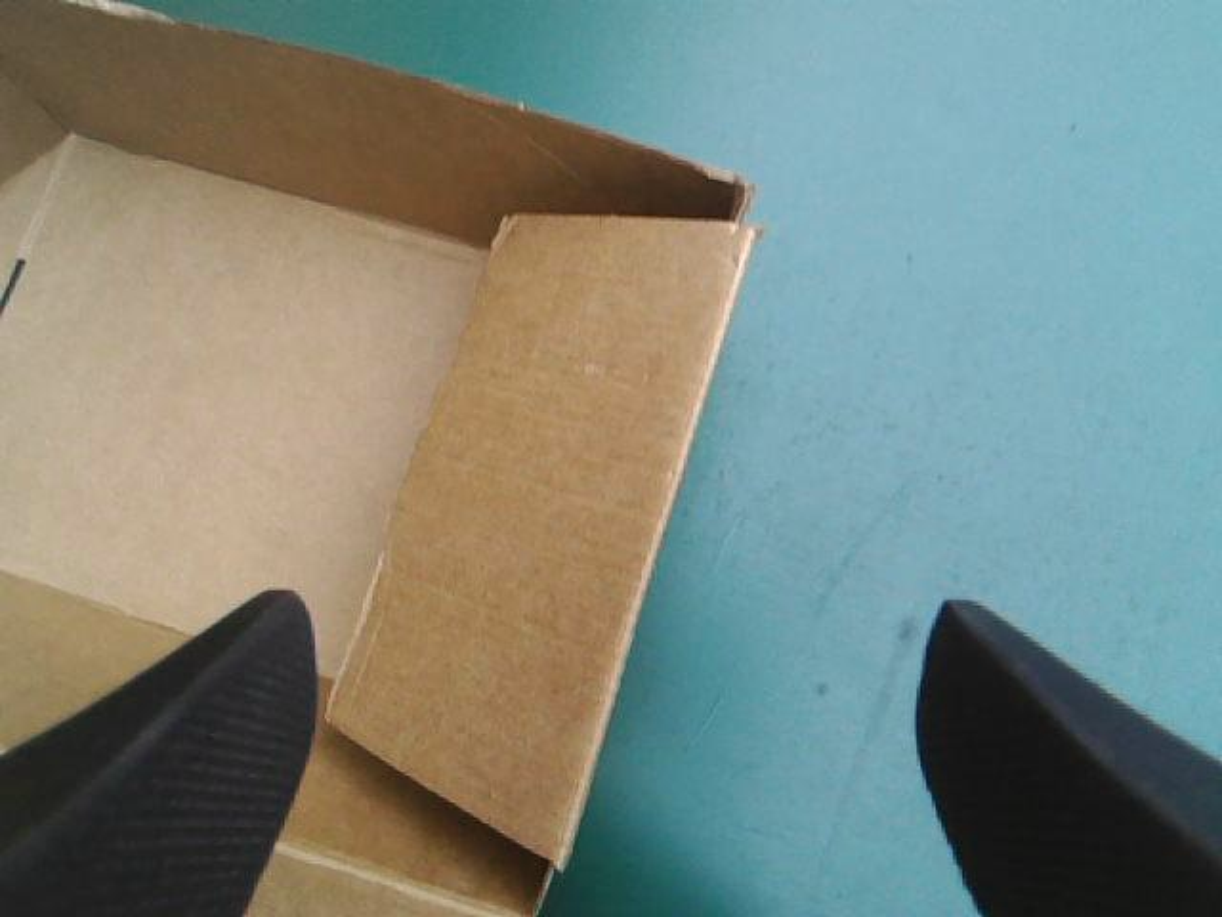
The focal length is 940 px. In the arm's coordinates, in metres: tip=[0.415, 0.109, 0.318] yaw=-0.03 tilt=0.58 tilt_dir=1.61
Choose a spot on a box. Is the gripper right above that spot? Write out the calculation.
Box: pixel (363, 335)
Going straight down, the gripper lands at: (630, 646)
Error right in the picture: about -0.110 m
Error up in the picture: about 0.116 m
Picture right, in the arm's axes = (cos(yaw), sin(yaw)) = (cos(-0.03), sin(-0.03)) = (1.000, -0.030)
Picture up, in the arm's axes = (-sin(yaw), cos(yaw)) = (0.030, 1.000)
Move = error right * picture right + error up * picture up = -0.110 * (1.000, -0.030) + 0.116 * (0.030, 1.000) = (-0.107, 0.119) m
New position = tip + move = (0.415, 0.109) + (-0.107, 0.119) = (0.308, 0.228) m
Distance to move = sqrt((-0.107)^2 + 0.119^2) = 0.160 m
Lined up (within 0.02 m)? 0.160 >= 0.02, so no
